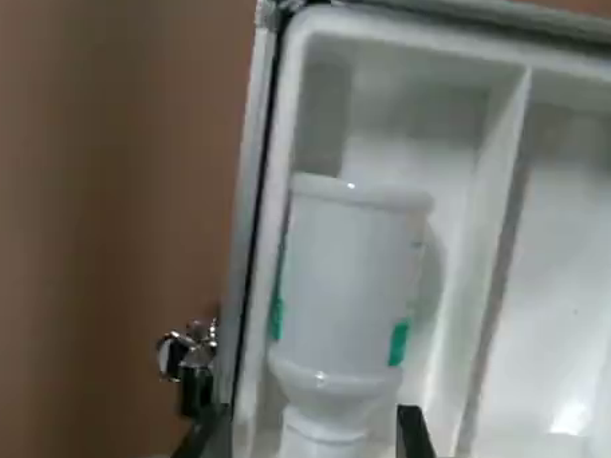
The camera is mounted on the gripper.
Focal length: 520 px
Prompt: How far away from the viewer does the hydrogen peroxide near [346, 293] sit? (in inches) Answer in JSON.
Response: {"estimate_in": 5.9}

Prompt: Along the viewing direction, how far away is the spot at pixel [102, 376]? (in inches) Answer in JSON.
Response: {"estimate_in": 11.1}

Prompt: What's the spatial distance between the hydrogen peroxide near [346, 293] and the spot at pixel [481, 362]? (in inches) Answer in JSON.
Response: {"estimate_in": 3.1}

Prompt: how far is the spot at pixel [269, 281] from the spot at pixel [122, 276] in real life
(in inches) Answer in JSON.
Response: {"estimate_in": 5.7}

